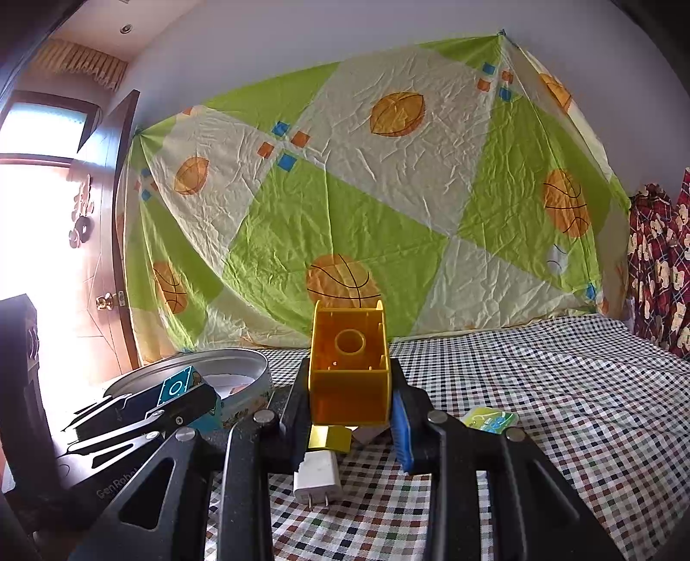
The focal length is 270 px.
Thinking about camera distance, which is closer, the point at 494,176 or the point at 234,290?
the point at 494,176

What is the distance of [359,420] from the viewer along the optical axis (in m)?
0.100

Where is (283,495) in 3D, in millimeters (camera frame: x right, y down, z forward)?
(-54, 163, 170)

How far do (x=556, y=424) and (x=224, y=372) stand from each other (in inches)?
19.64

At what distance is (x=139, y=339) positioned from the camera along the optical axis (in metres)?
0.666

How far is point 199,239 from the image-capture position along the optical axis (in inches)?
23.75

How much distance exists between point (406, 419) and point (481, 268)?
0.489 metres

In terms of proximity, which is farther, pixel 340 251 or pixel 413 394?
pixel 340 251

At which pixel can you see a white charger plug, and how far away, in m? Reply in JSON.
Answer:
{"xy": [317, 474], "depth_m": 0.173}

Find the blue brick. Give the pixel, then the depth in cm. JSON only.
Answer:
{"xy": [174, 386], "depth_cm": 15.4}

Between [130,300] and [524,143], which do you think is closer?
[524,143]

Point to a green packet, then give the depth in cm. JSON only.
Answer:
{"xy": [489, 421], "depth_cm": 19.3}

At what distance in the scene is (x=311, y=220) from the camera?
0.540 metres

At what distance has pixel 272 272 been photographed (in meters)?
0.574

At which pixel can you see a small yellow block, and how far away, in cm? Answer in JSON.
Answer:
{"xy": [329, 437], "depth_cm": 20.9}

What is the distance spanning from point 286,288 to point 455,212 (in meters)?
0.391

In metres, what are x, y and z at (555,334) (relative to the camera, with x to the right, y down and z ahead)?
(0.384, 0.068, 0.377)

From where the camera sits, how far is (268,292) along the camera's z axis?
0.589 metres

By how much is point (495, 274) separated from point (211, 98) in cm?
90.5

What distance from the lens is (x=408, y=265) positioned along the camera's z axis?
51.7 centimetres

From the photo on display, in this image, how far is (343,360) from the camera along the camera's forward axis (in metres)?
0.105

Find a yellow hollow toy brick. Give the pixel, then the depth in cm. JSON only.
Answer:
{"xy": [349, 380], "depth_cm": 9.6}
